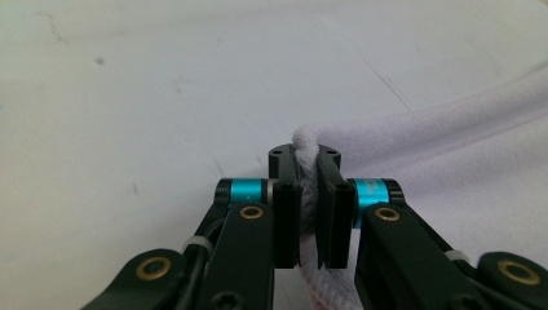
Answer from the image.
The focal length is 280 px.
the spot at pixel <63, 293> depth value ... 111 mm
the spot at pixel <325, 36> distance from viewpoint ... 241 mm
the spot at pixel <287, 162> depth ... 95 mm
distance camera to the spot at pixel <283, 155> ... 101 mm
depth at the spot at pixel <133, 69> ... 186 mm
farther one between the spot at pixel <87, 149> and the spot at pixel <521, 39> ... the spot at pixel <521, 39>
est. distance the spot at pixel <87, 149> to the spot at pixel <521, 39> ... 411 mm
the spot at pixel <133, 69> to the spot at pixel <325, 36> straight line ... 155 mm
